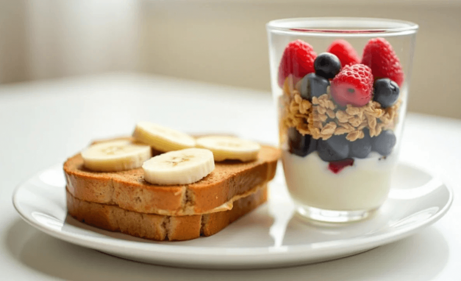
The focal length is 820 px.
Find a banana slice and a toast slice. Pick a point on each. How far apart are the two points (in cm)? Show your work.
Banana slice: pixel (179, 167), depth: about 42.3 cm
Toast slice: pixel (172, 196), depth: about 41.3 cm
Difference across the image: about 1.5 cm
Depth difference = 42.3 - 41.3 = 1.0 cm
Total distance = sqrt(difference across the image^2 + depth difference^2) = sqrt(1.5^2 + 1.0^2) = 1.8 cm
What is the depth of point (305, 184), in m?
0.455
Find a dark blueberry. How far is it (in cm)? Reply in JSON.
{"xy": [333, 148], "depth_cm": 43.5}
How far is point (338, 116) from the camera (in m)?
0.424
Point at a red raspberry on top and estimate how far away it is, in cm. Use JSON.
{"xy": [382, 60], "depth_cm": 43.0}
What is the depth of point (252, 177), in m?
0.468
